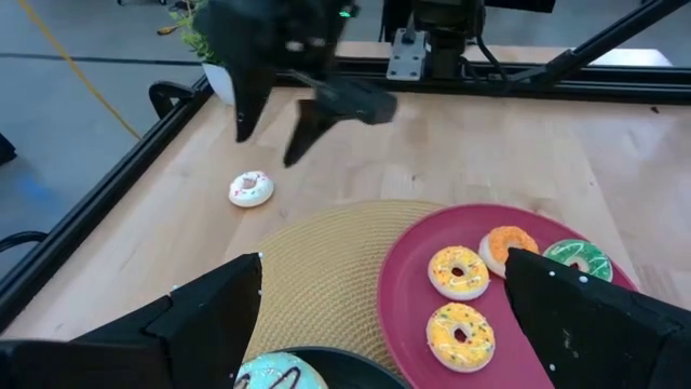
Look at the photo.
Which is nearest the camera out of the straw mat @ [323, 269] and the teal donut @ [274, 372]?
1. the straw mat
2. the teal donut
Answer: 2
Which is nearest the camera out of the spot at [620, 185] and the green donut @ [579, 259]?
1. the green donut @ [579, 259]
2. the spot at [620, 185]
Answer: 1
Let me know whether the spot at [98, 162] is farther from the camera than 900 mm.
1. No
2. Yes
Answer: 2
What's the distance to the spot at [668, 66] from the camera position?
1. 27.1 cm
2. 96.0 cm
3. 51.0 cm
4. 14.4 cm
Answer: 3
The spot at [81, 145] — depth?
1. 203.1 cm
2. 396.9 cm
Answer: 1
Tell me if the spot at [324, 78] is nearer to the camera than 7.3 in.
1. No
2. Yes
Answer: 1
